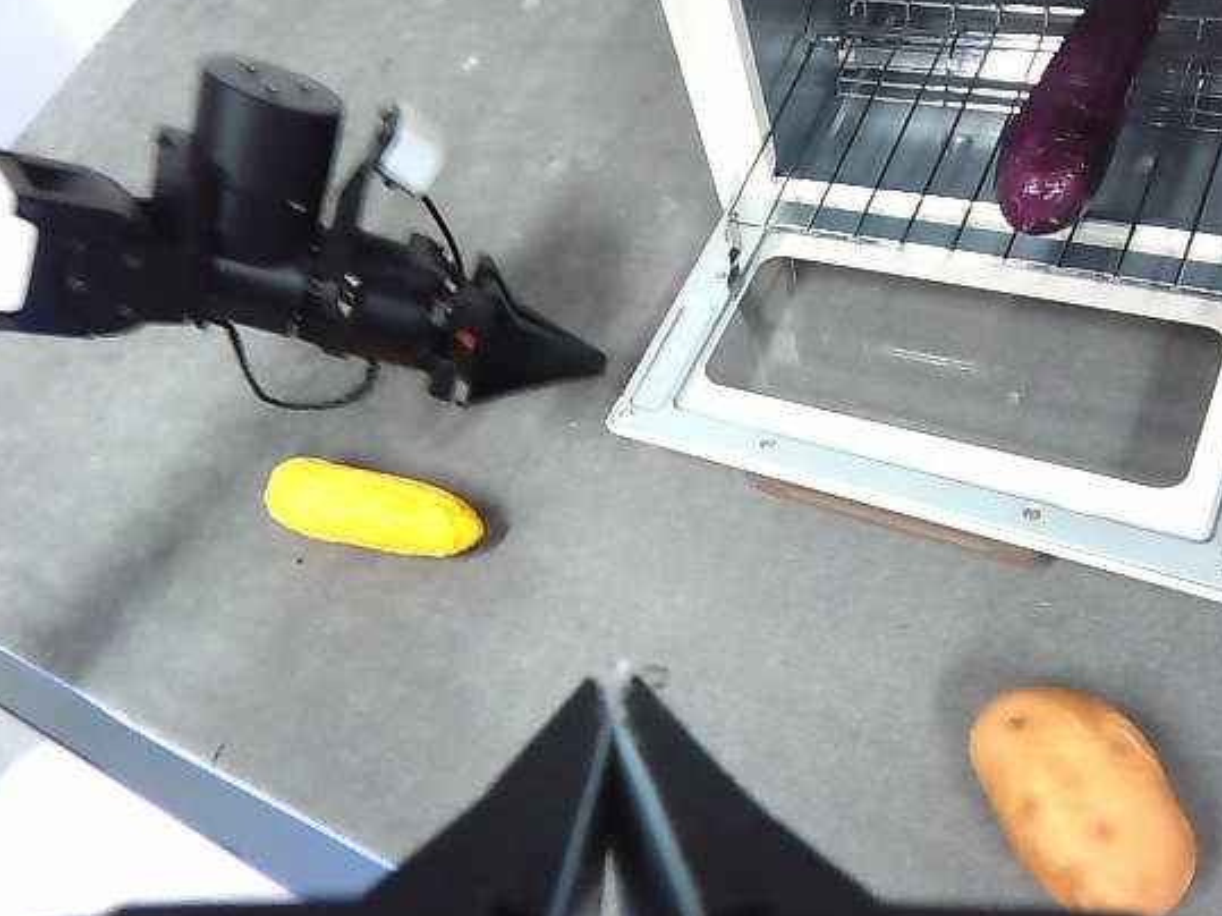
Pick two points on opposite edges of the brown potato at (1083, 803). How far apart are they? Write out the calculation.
Actual span ~ 6.2 cm
Edges: (1006, 842), (1162, 764)
Apparent span = sqrt((1162 - 1006)**2 + (842 - 764)**2) = 174 px
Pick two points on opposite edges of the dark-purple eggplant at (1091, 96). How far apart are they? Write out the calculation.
Actual span ~ 3.7 cm
Edges: (1042, 76), (1123, 110)
Apparent span = sqrt((1123 - 1042)**2 + (110 - 76)**2) = 88 px
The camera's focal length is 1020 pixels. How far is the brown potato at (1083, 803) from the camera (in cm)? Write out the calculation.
Depth = focal length * actual span / apparent span = 1020 * 6.2 / 174 = 36.3 cm
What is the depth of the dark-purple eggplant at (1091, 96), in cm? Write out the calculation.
Depth = focal length * actual span / apparent span = 1020 * 3.7 / 88 = 42.9 cm
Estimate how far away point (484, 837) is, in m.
0.09
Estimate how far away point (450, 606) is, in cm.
54.1
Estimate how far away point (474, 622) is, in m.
0.53
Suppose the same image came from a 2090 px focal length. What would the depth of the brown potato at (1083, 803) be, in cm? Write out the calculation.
Depth = focal length * actual span / apparent span = 2090 * 6.2 / 174 = 74.5 cm
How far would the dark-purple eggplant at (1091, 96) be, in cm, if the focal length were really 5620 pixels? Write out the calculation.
Depth = focal length * actual span / apparent span = 5620 * 3.7 / 88 = 236.3 cm
